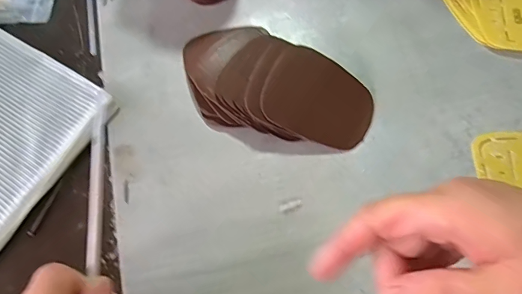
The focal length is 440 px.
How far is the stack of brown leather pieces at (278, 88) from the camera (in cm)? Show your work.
Edges: (183, 64), (374, 105)
Physical size ~ 15.2 cm
Size in the image = sqrt((374 - 183)**2 + (105 - 64)**2) = 195 px
Depth = focal length * physical size / size in the image = 440 * 15.2 / 195 = 34.3 cm
